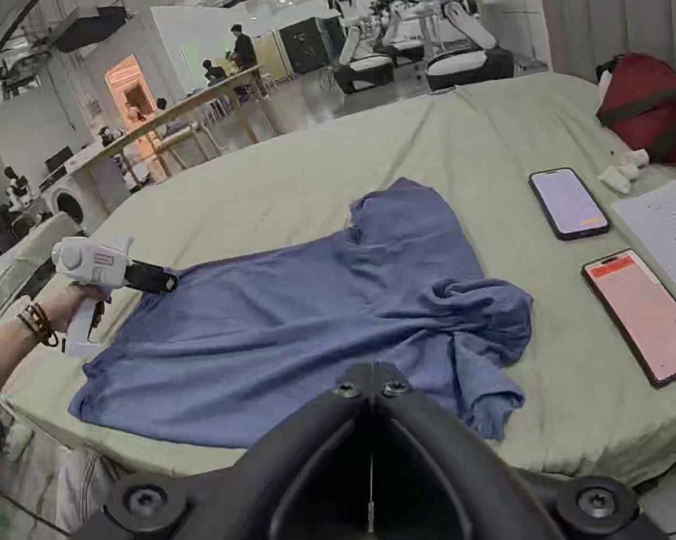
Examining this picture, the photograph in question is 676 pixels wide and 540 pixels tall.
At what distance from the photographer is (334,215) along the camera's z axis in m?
0.57

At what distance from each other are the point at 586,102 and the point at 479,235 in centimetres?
56.4

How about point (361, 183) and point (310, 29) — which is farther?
point (310, 29)

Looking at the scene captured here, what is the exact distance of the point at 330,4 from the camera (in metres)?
2.90

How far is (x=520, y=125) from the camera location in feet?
1.97

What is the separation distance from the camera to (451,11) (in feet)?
5.92

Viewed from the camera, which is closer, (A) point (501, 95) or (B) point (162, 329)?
(B) point (162, 329)

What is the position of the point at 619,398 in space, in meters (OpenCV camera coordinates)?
(0.233, 0.120, 0.197)

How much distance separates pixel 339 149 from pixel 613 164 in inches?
25.66

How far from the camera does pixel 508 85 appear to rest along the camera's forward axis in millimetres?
851

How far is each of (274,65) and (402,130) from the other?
7.62 metres

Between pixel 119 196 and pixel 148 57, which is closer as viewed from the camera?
pixel 119 196

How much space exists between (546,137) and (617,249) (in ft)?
1.12

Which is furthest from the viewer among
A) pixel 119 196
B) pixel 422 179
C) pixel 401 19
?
pixel 401 19

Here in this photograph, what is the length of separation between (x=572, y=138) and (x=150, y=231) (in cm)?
110.5

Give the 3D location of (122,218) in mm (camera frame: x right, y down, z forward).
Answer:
(-915, -186, 1191)

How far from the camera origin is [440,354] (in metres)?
0.30

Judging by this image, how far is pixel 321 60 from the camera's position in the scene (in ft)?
22.35

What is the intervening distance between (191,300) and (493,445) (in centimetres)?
47.8

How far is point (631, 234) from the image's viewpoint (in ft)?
0.96

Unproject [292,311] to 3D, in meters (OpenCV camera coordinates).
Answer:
(-0.058, 0.053, 0.420)

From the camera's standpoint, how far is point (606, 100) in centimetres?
45.0

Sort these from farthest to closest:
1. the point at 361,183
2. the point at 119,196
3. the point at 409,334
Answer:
the point at 119,196
the point at 361,183
the point at 409,334
